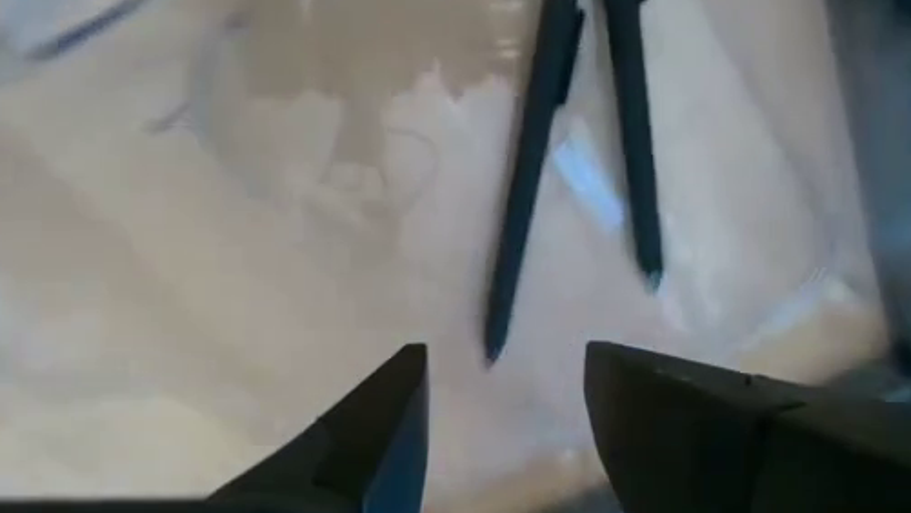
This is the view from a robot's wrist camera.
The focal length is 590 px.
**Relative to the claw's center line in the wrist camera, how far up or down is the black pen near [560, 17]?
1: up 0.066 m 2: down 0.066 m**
1

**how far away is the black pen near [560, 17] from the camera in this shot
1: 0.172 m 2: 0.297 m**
1

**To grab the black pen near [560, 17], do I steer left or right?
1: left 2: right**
2

